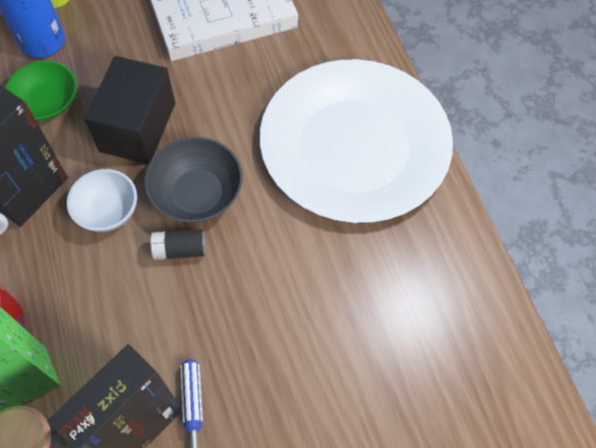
Pixel (225,29) to pixel (17,78), how far?
[a] 2 inches [b] 3 inches [c] 6 inches [d] 11 inches
d
Please identify which of the box at (7,155) and pixel (45,7) is nearest the camera.
[a] the box at (7,155) [b] pixel (45,7)
a
what depth is the bowl at (193,179) at
[a] 34 inches [b] 17 inches [c] 8 inches
a
How far is the battery at (178,244) from where the picture was taken?
[a] 4 inches [b] 32 inches [c] 16 inches [d] 8 inches
b
Pixel (225,29) or pixel (25,354), which one's closer?
[a] pixel (25,354) [b] pixel (225,29)
a
So how far away from us is pixel (445,125) in this picture?
[a] 18 inches [b] 10 inches [c] 35 inches [d] 68 inches
c
Which is farther from the spot the photo was taken from, pixel (308,122) or pixel (505,112)?
[a] pixel (505,112) [b] pixel (308,122)
a
